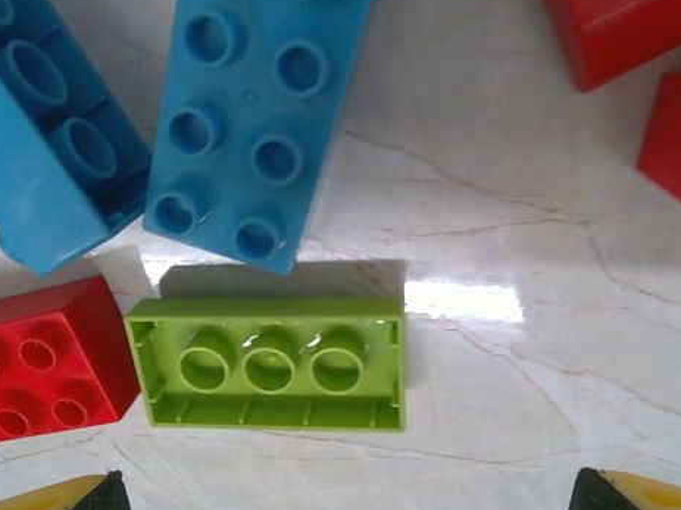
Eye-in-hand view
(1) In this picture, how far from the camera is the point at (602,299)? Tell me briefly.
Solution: The camera is separated from the point at (602,299) by 13.2 cm.
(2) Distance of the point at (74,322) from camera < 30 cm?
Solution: yes
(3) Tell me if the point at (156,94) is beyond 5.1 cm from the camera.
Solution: yes
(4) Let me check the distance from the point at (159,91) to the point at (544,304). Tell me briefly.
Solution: The estimated distance from the point at (544,304) to the point at (159,91) is 9.8 cm.
